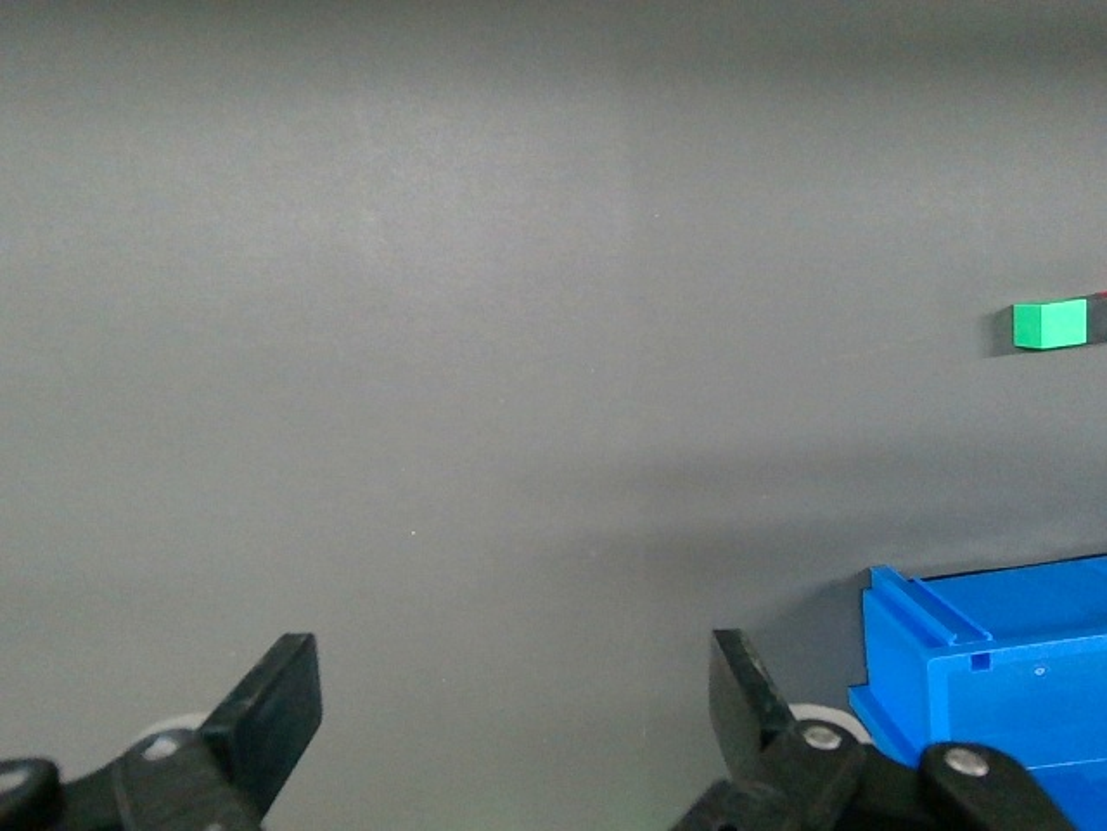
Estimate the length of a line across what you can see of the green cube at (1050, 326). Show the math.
True size ~ 3.8 cm
Edges: (1048, 301), (1053, 349)
Size in the image = sqrt((1053 - 1048)**2 + (349 - 301)**2) = 48 px
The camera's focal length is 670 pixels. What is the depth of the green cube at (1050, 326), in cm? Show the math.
Depth = focal length * true size / size in the image = 670 * 3.8 / 48 = 53.0 cm
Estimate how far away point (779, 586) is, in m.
0.594
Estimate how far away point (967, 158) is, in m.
0.527
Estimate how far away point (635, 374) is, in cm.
56.1
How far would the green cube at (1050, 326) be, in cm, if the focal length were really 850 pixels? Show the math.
Depth = focal length * true size / size in the image = 850 * 3.8 / 48 = 67.3 cm
